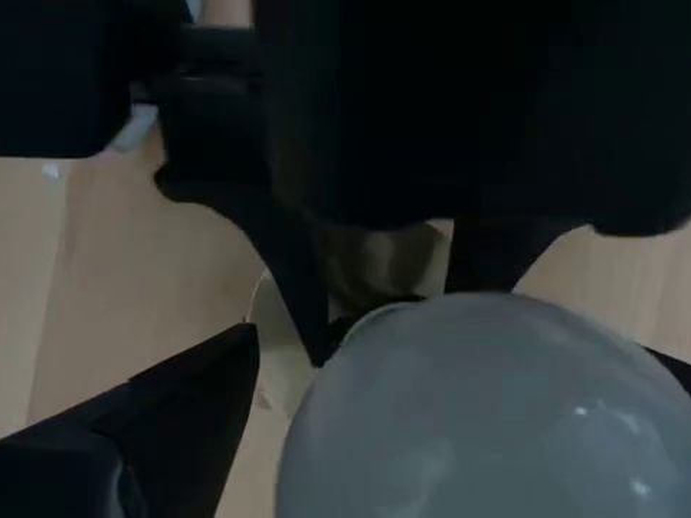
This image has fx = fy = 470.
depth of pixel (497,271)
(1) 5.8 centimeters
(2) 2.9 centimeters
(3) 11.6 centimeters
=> 3
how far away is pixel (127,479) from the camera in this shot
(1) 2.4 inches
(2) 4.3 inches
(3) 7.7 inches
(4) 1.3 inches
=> 1
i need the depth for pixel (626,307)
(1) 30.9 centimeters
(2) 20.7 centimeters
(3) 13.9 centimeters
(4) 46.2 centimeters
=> 2
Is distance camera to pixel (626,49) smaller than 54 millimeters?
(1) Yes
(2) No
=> 1
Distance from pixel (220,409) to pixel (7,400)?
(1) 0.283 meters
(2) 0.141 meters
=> 2
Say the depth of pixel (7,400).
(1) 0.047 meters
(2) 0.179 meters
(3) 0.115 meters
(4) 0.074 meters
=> 2
